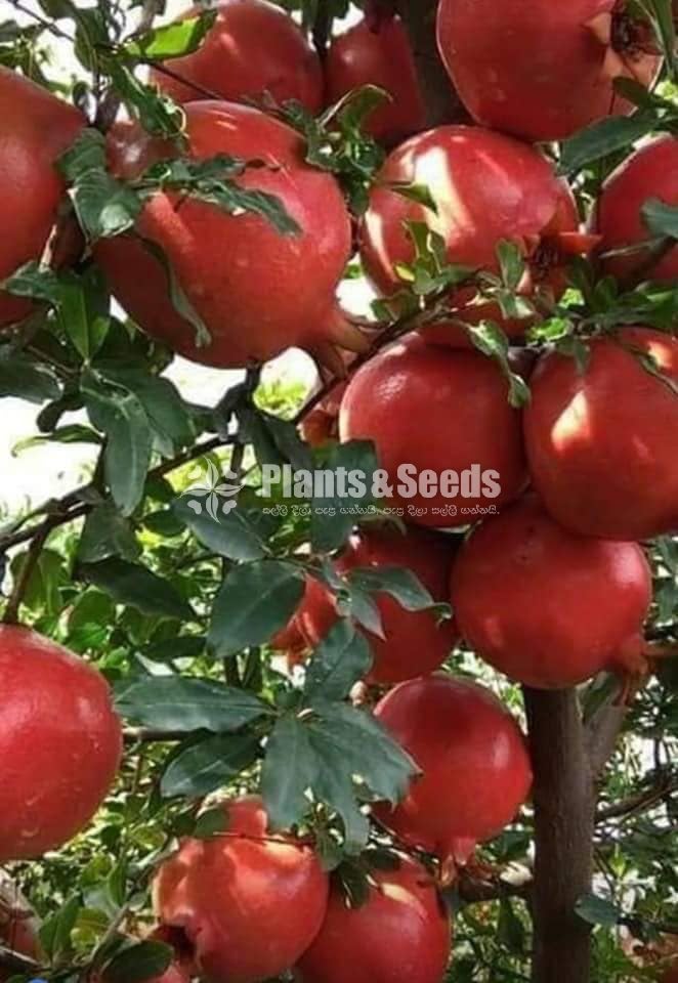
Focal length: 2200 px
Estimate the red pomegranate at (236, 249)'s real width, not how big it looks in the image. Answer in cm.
Around 9 cm
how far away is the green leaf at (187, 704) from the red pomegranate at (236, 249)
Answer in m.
Around 0.17 m
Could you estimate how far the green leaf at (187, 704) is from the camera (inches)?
Around 33 in
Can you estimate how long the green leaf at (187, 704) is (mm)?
Around 59 mm
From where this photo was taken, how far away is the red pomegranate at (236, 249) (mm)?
Around 810 mm
